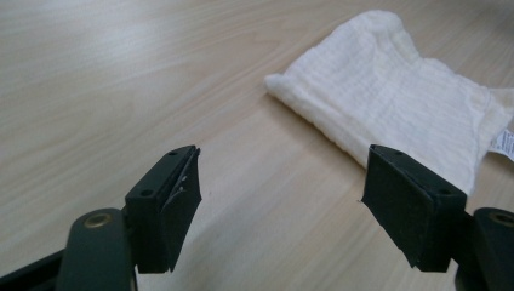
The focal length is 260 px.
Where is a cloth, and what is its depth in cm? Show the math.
Location: (381, 96)
Edge pixels: (312, 48), (482, 156)
Size in the image = √((482 − 312)² + (156 − 48)²) = 201 px
Actual size ≈ 14.4 cm
Distance from the camera = focal length × actual size / size in the image = 260 × 14.4 / 201 = 18.6 cm
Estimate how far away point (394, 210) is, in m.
0.081
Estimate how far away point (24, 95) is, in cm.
16.3
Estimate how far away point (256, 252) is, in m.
0.136
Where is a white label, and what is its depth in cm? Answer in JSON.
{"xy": [502, 144], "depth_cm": 20.0}
